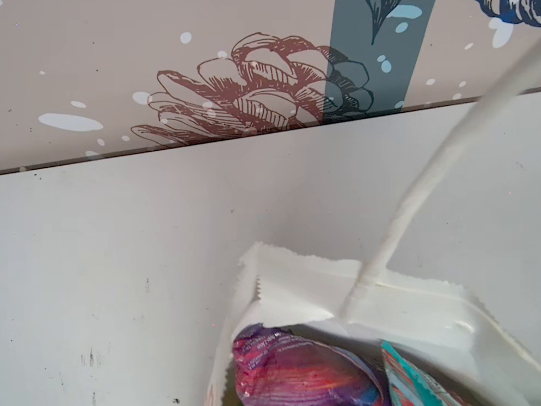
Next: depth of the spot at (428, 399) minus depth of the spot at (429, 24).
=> -20.2 cm
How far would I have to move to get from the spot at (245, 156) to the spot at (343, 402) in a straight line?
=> 29.5 cm
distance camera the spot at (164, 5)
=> 30.5 cm
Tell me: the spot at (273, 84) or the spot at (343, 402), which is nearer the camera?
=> the spot at (343, 402)
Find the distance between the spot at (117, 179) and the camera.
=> 42.1 cm
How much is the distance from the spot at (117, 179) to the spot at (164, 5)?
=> 19.3 cm
